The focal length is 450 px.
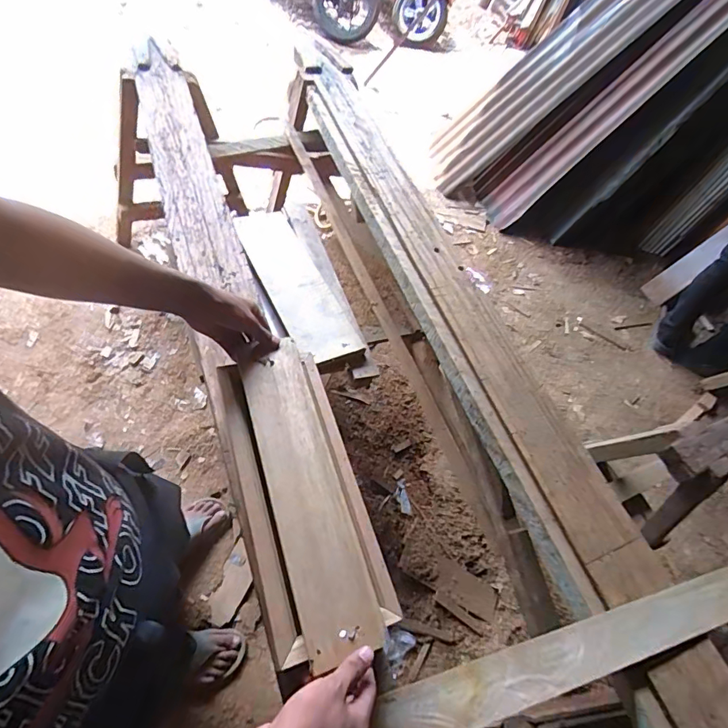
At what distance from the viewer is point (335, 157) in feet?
4.251

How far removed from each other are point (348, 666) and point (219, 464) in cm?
106.0

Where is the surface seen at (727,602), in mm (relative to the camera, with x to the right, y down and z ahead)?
(572, 376, 711)

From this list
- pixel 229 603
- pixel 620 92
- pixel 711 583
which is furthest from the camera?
pixel 620 92

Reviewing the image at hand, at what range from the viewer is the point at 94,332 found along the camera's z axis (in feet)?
5.229

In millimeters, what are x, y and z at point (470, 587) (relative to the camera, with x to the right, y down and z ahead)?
(313, 660, 1337)

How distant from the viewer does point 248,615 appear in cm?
121.4

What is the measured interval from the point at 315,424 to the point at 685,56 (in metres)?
2.122

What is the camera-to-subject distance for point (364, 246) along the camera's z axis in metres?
1.533

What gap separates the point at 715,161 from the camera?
6.712 feet

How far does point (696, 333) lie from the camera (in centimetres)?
196.7

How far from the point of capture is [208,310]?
61.8 cm

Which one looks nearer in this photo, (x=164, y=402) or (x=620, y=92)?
(x=164, y=402)

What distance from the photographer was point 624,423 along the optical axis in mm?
1723

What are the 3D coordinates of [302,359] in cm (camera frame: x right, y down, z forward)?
(-9.7, -0.8, 70.9)

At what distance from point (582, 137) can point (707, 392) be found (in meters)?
1.198

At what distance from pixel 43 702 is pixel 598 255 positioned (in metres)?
2.498

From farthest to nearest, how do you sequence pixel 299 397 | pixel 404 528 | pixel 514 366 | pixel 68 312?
pixel 68 312 → pixel 404 528 → pixel 514 366 → pixel 299 397

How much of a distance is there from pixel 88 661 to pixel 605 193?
236.8 centimetres

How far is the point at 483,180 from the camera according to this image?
238.7cm

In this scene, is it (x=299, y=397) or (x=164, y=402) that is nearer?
(x=299, y=397)

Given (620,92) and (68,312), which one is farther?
(620,92)

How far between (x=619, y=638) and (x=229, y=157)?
1598 millimetres
